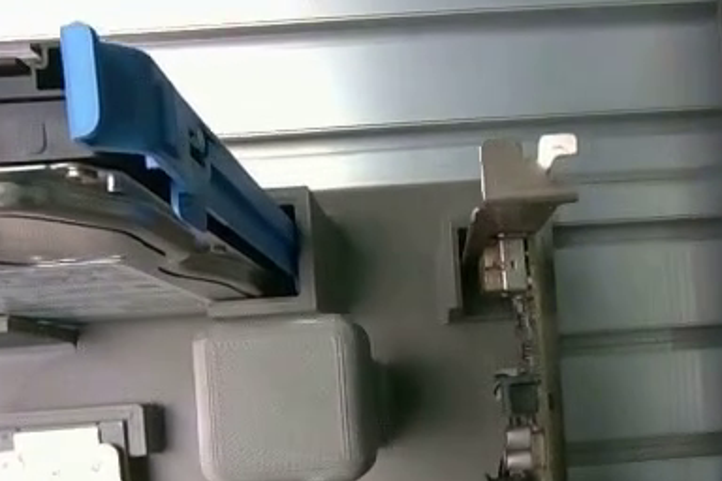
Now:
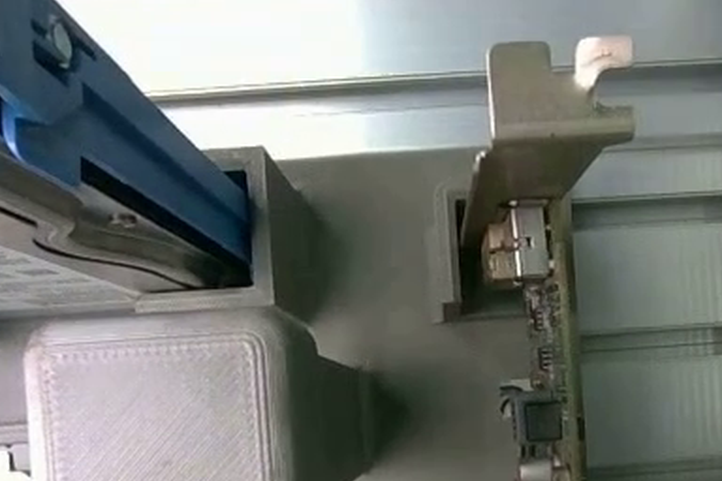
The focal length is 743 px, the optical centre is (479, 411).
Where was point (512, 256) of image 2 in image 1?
[500, 274]
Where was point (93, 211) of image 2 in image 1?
[197, 244]
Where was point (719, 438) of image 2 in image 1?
[675, 419]
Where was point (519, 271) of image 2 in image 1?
[506, 286]
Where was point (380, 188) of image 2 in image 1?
[396, 214]
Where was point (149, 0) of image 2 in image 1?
[207, 60]
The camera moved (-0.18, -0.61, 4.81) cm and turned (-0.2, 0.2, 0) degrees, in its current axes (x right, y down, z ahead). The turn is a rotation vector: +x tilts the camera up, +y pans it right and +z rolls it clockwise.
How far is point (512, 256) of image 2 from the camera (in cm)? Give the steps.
Same point in image 1: (500, 274)
Lens distortion: small
With the camera's turn undone = (500, 274) rotated by (0.2, -0.2, 0) degrees = (497, 271)
Shift in x = 497 - 512 = -15 px
Pixels from centre = 497 - 479 = 18 px
Depth = (focal length · move right - pixels from centre · move ahead) / shift = (743 · (-0.18) - 18 · 4.81) / (-15) = (-133.74 - 86.58) / (-15) = -220.32 / (-15) = 14.7 cm
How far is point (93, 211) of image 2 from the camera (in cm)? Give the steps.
Same point in image 1: (197, 244)
Lens distortion: small
With the camera's turn undone = (197, 244) rotated by (0.2, -0.2, 0) degrees = (194, 241)
Shift in x = 194 - 93 = 101 px
Pixels from centre = 194 - 479 = -285 px
Depth = (focal length · move right - pixels from centre · move ahead) / shift = (743 · (-0.18) - (-285) · 4.81) / 101 = (-133.74 - (-1370.85)) / 101 = 1237.11 / 101 = 12.2 cm
